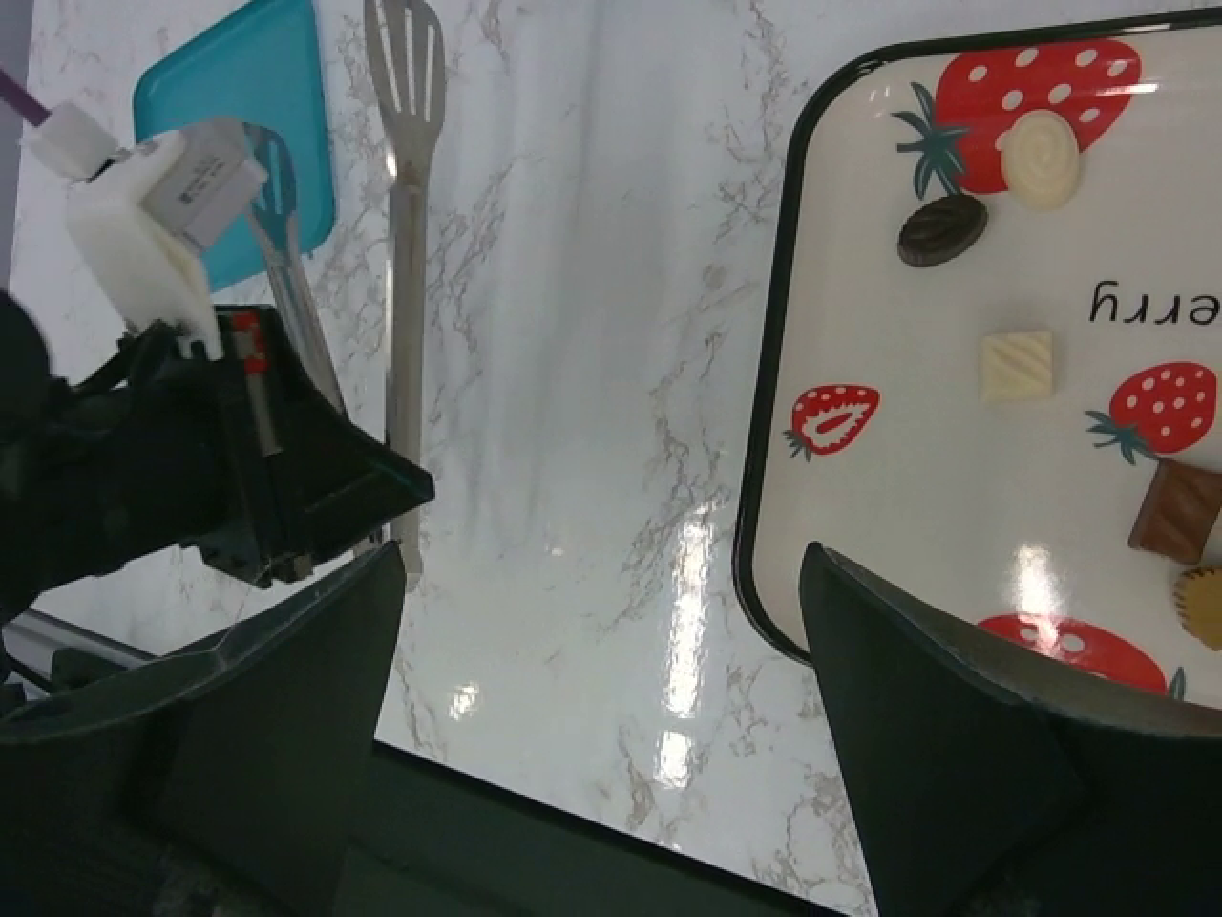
The estimate for the length of the whitish round is 3.7cm.
